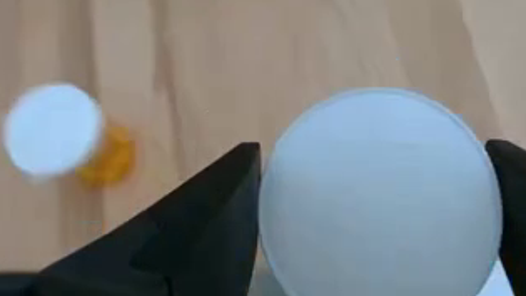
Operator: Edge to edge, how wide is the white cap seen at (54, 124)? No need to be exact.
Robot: About 5 centimeters, judging by the image.
